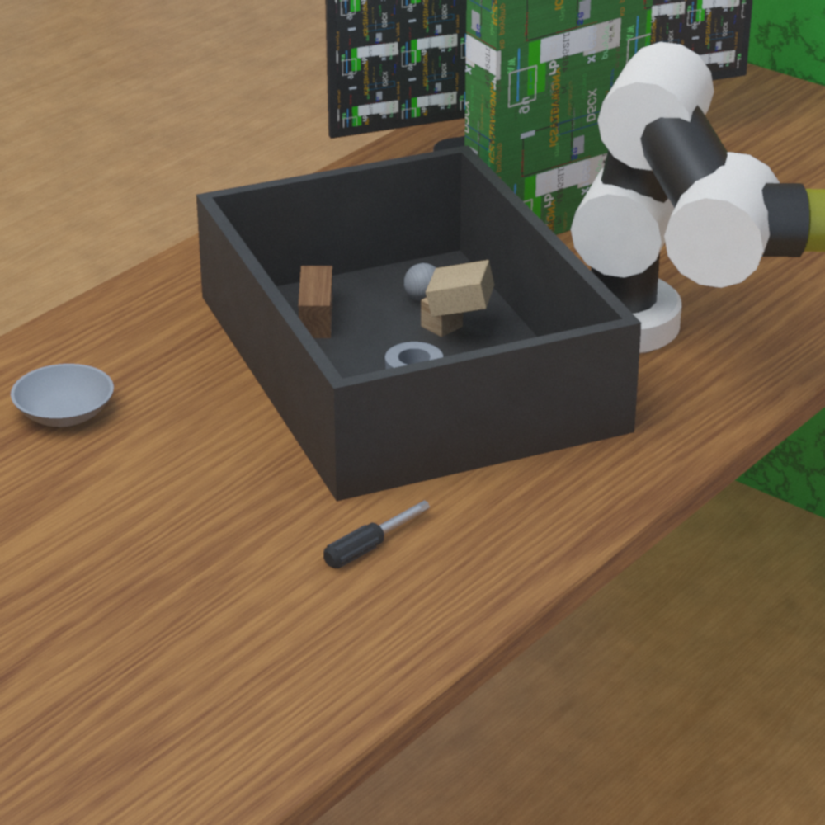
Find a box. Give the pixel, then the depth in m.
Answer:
(459, 288), 2.146 m

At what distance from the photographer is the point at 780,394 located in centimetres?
211.9

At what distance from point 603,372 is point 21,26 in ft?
9.067

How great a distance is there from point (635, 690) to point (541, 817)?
26.0cm

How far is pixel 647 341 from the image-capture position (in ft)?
7.132

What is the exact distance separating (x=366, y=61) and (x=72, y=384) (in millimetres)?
529

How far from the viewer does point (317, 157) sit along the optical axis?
3975 millimetres

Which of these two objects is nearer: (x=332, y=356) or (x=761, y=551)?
(x=332, y=356)

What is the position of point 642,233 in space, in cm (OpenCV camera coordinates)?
(22.2, -17.3, 210.9)

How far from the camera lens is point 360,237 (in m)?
2.302

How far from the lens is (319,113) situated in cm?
413.2

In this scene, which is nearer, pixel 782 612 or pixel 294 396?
pixel 294 396

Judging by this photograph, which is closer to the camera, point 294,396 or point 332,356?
point 294,396

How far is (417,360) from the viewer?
215.7 centimetres

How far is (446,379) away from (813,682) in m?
0.984

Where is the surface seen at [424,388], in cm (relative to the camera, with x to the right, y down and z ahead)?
(1.1, -2.2, 194.1)

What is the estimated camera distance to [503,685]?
8.939ft

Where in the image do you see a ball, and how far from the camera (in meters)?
[418,280], 2.240 meters

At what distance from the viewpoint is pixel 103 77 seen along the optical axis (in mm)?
4273
